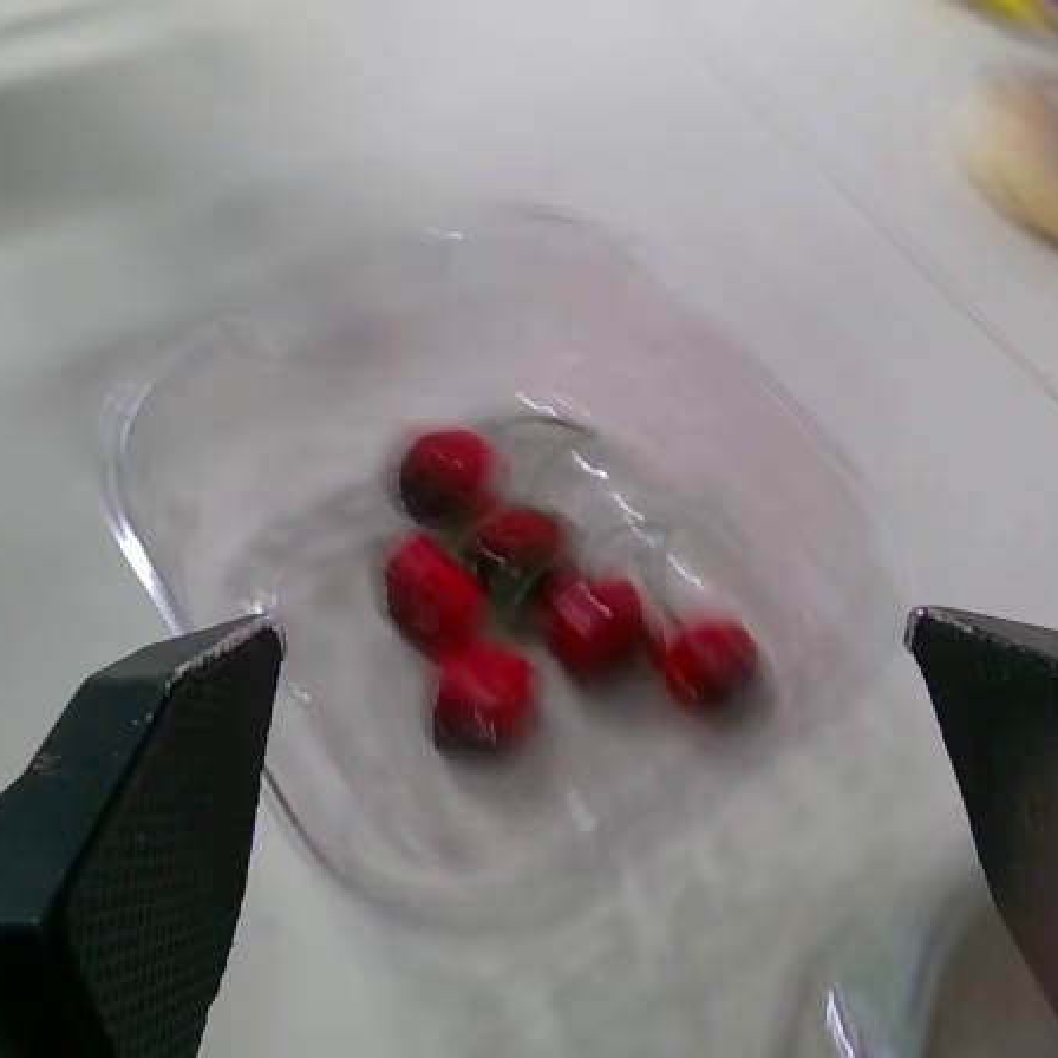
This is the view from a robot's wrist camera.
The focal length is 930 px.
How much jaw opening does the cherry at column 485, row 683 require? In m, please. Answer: 0.026 metres
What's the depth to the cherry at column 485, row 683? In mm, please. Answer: 242 millimetres
